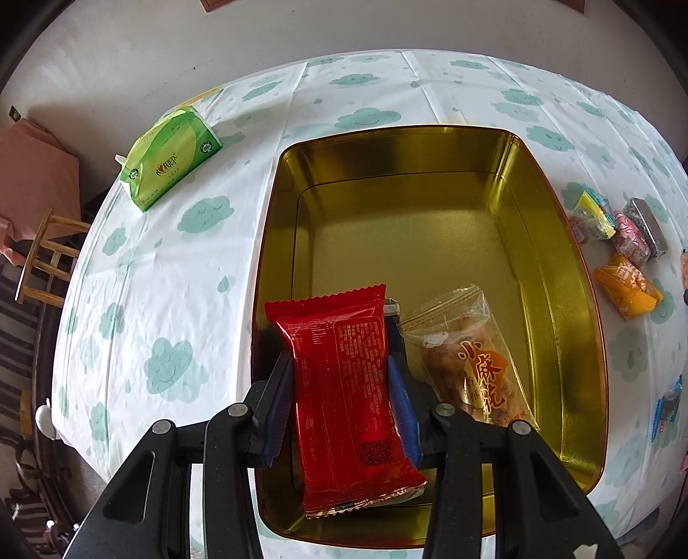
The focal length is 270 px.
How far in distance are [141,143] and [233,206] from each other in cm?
18.7

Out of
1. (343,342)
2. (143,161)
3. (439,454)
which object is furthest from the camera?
(143,161)

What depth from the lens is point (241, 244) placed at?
0.205 metres

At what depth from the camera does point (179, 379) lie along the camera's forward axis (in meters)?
0.174

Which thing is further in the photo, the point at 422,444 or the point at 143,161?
the point at 143,161

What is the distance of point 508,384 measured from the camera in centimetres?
11.5

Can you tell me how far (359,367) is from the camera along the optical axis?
0.115m

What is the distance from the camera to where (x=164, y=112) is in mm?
929

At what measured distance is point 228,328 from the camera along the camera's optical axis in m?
0.181

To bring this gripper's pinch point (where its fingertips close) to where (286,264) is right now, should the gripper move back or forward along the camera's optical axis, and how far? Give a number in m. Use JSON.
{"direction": "forward", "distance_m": 0.038}

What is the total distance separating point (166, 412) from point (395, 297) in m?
0.202

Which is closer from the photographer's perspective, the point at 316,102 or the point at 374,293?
the point at 374,293

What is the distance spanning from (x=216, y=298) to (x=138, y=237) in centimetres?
17.8

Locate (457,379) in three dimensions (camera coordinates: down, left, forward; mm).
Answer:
(44, -58, 120)

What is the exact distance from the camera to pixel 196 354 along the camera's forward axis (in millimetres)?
178

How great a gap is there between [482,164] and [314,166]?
0.446ft

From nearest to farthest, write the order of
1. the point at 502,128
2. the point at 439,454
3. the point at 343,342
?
the point at 439,454
the point at 343,342
the point at 502,128

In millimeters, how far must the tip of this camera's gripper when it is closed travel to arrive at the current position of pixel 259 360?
41

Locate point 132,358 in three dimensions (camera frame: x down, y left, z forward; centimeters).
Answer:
(6.4, 20.2, 19.1)

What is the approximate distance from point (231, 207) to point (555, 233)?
26.1 cm

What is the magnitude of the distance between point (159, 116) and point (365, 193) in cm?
153.8

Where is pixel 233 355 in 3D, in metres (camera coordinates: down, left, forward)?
(0.044, 0.077, 0.173)

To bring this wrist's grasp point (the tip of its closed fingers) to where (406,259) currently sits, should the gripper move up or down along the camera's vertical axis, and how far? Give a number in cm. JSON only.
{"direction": "up", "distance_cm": 5.6}

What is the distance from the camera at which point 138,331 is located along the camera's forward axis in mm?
200

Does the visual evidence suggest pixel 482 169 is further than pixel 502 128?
No

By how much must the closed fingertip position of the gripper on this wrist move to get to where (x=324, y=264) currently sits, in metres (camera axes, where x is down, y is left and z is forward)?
(-0.054, 0.012, 0.052)

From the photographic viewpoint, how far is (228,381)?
0.545 ft
